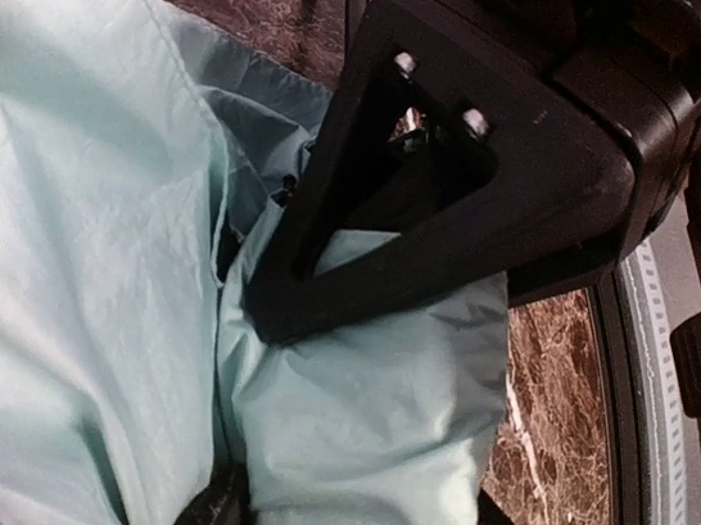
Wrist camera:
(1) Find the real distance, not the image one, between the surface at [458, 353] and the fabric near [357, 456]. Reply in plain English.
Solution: It's about 2.5 cm.
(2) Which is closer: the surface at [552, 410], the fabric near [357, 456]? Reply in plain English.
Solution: The fabric near [357, 456], it seems.
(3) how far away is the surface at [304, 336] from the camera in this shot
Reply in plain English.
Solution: About 8.7 cm from the camera.
